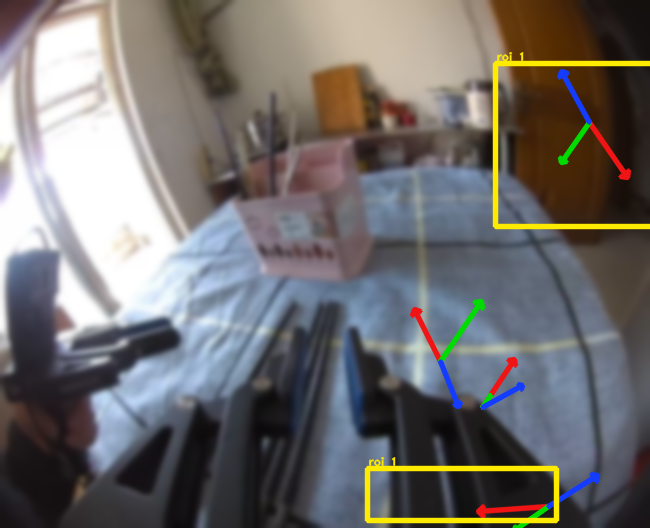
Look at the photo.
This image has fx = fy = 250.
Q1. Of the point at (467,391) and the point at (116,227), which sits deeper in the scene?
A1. point at (116,227)

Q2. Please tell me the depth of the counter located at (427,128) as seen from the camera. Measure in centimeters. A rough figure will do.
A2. 100

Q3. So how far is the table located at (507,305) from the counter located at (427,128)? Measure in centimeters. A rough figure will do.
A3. 116

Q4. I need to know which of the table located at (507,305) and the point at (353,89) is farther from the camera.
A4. point at (353,89)

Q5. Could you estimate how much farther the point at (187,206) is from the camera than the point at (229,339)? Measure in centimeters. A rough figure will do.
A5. 107

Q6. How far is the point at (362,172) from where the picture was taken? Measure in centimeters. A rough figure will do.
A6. 145

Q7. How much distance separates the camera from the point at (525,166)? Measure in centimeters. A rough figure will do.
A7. 90

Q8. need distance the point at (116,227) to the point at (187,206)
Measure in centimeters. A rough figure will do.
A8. 285

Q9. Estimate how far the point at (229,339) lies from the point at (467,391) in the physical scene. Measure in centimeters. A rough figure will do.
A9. 23

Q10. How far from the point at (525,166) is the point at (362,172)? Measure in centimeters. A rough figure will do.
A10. 99

